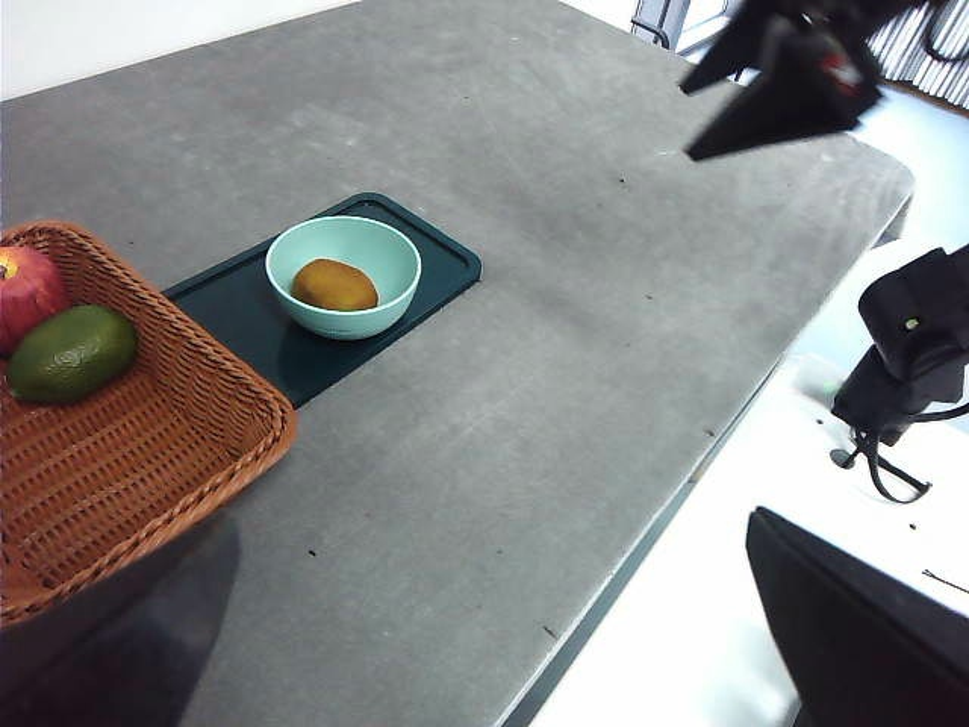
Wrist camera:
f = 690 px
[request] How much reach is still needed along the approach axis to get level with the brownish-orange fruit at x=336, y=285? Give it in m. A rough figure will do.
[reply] around 0.43 m
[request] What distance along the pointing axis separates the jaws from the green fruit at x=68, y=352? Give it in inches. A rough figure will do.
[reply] around 13 in
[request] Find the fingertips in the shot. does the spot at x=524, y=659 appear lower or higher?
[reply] lower
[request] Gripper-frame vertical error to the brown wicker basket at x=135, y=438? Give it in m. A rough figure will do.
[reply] 0.14 m down
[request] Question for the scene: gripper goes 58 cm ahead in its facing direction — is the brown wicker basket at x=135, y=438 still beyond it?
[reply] no
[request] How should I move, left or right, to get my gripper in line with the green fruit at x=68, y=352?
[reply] left
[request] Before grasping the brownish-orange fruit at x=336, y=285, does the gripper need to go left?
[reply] yes
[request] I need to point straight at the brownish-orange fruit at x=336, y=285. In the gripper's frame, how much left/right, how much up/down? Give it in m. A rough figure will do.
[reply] 0.13 m left, 0.06 m down
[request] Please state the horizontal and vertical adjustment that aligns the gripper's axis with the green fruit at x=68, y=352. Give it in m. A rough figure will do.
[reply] 0.28 m left, 0.08 m down
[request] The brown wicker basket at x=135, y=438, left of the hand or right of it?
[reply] left
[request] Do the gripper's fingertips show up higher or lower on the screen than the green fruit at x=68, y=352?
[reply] lower
